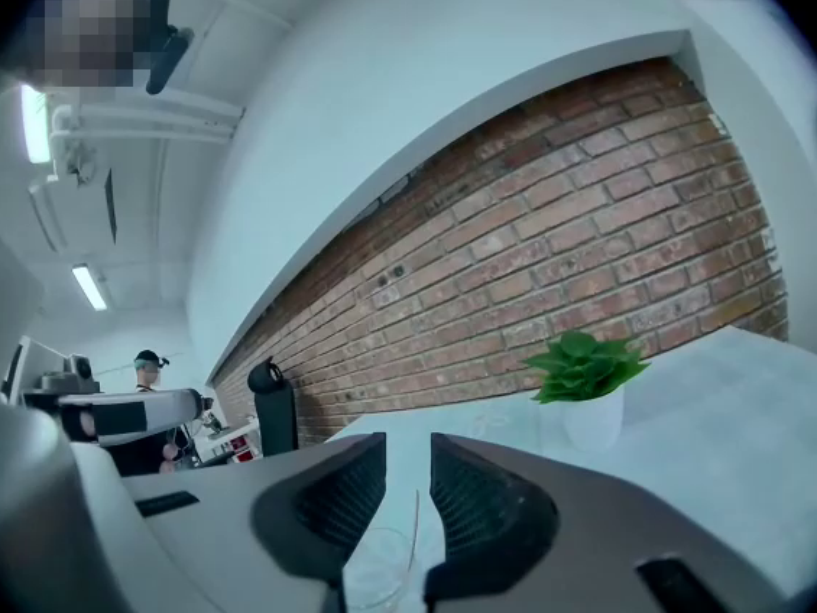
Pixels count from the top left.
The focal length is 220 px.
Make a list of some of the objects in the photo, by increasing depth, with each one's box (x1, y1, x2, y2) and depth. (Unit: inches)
green potted plant: [525, 331, 649, 450]; 8.5 in
black office chair: [247, 357, 298, 457]; 39.0 in

